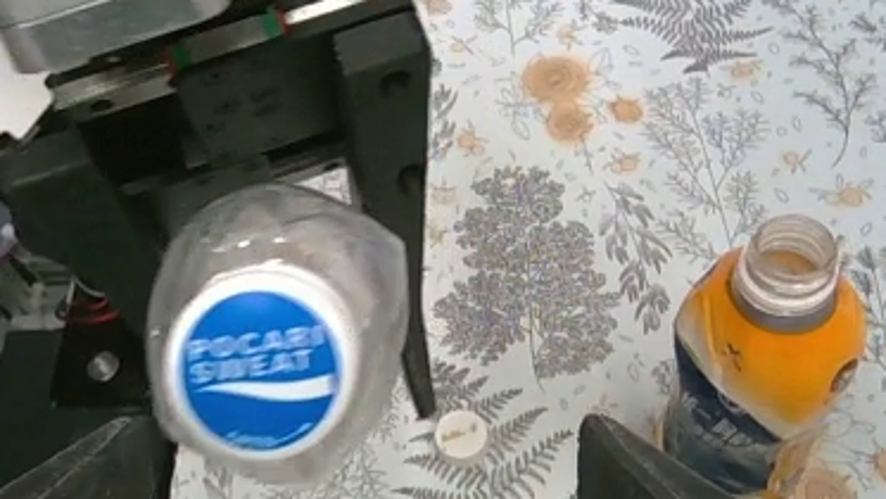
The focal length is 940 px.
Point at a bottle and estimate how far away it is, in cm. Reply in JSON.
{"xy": [775, 321], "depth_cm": 30.9}
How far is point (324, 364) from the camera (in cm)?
14.0
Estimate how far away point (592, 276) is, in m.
0.555
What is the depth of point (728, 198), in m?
0.566
